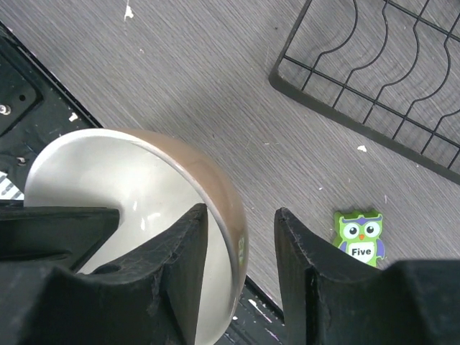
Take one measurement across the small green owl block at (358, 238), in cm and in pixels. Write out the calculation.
True size ≈ 4.7 cm
Endpoints: (334, 240), (378, 238)
Apparent size = √((378 − 334)² + (240 − 238)²) = 44 px
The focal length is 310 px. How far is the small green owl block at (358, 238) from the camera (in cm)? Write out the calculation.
Distance = focal length × true size / apparent size = 310 × 4.7 / 44 = 33.1 cm
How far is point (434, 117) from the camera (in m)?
0.32
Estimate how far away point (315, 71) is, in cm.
30.2
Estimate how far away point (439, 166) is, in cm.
33.5
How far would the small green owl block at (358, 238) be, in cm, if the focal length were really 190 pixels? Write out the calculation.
Distance = focal length × true size / apparent size = 190 × 4.7 / 44 = 20.3 cm
